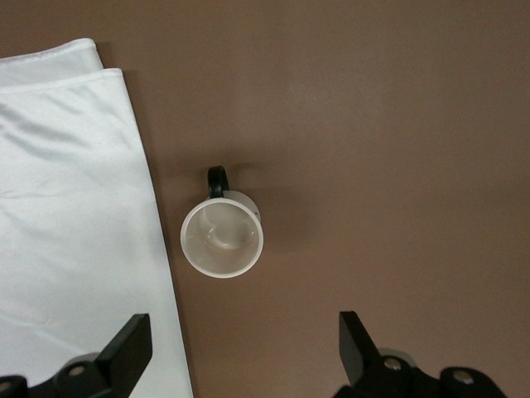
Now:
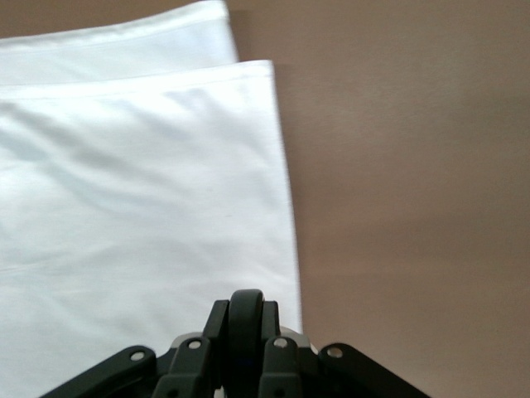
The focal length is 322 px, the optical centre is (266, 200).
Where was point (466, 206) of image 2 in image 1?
[244, 144]
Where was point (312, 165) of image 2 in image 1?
[152, 125]
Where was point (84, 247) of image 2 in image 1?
[29, 180]
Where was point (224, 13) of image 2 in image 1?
[92, 44]
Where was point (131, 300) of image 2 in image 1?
[59, 212]
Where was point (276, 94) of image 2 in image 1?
[127, 86]
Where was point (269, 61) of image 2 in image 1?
[118, 68]
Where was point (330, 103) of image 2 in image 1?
[157, 89]
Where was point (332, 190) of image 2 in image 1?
[166, 139]
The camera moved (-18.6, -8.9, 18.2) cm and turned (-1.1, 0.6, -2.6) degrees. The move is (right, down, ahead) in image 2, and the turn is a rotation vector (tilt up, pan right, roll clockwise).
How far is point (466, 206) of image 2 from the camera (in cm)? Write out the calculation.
In image 1: (244, 144)
Lens distortion: small
With the camera's turn undone = (244, 144) rotated by (1.1, -0.6, 2.6) degrees = (243, 137)
Parallax in x = 243 - 466 = -223 px
Pixels from centre = 243 - 266 = -23 px
Depth = (focal length × move right - pixels from centre × move ahead) / parallax = (322 × (-18.6) - (-23) × 18.2) / (-223) = (-5989.2 - (-418.6)) / (-223) = -5570.6 / (-223) = 25.0 cm
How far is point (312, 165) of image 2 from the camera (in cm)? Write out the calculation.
In image 1: (152, 125)
Lens distortion: small
With the camera's turn undone = (152, 125) rotated by (1.1, -0.6, 2.6) degrees = (151, 113)
Parallax in x = 151 - 312 = -161 px
Pixels from centre = 151 - 266 = -115 px
Depth = (focal length × move right - pixels from centre × move ahead) / parallax = (322 × (-18.6) - (-115) × 18.2) / (-161) = (-5989.2 - (-2093)) / (-161) = -3896.2 / (-161) = 24.2 cm
